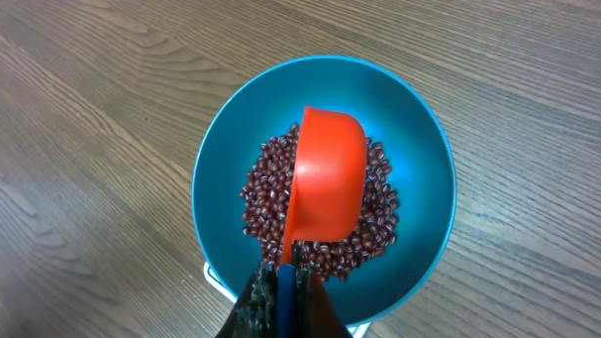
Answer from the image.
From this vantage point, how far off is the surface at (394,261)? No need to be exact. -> The camera is 22 cm from the surface at (394,261).
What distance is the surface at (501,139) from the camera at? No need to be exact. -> That's 26 cm.
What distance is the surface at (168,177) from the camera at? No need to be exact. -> Around 36 cm.
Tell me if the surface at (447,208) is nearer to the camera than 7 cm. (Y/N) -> N.
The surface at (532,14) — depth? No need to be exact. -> Its depth is about 27 cm.
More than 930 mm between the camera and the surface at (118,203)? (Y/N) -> N.
